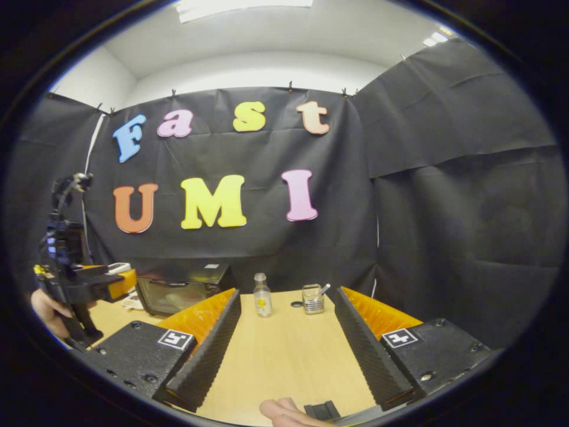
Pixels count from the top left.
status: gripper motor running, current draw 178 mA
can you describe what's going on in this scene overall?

it's a fisheye view over a light wooden table, with two black and orange gripper jaws reaching in from the bottom. a clear bottle and a small glass-like container sit on the table, and a hand is holding another device on the left. black cloth hangs behind it all, with big colorful letters on it.

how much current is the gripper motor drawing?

178 mA

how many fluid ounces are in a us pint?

16 fluid ounces

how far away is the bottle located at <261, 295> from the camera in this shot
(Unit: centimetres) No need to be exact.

61cm

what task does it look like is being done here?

handling small items on a table with grippers

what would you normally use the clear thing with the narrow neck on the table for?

it's normally used for holding liquids.

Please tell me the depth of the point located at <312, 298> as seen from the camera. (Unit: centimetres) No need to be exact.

65cm

